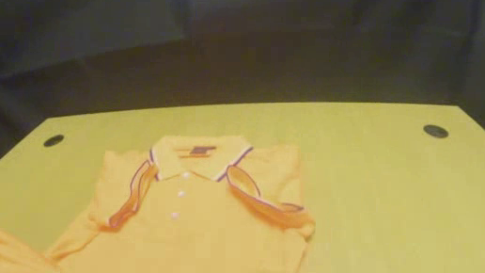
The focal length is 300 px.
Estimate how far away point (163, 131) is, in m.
0.565
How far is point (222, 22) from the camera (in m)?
0.552
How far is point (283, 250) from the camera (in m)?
0.315
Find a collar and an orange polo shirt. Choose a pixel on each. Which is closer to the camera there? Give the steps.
Collar: at (203, 156), depth ≈ 47.3 cm
Orange polo shirt: at (191, 232), depth ≈ 34.6 cm
Compare the depths: 34.6 < 47.3
Answer: orange polo shirt
